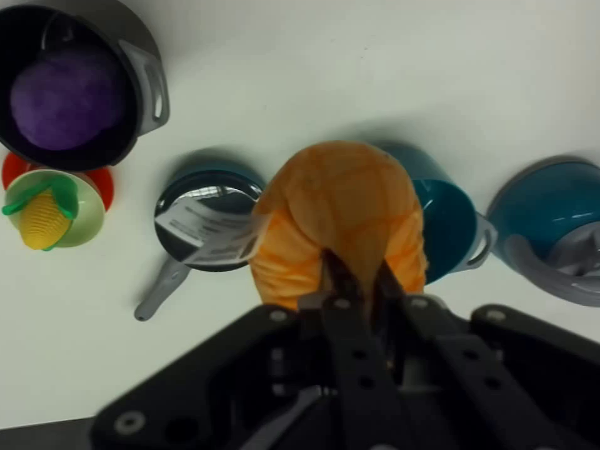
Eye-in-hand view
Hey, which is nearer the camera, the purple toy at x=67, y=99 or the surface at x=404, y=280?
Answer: The surface at x=404, y=280
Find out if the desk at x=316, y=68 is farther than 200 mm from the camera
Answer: Yes
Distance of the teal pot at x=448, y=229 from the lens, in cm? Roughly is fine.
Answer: 42 cm
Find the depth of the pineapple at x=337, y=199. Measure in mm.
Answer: 170 mm
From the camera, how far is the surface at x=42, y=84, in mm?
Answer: 294 mm
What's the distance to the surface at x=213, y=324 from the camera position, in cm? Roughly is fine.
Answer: 53 cm
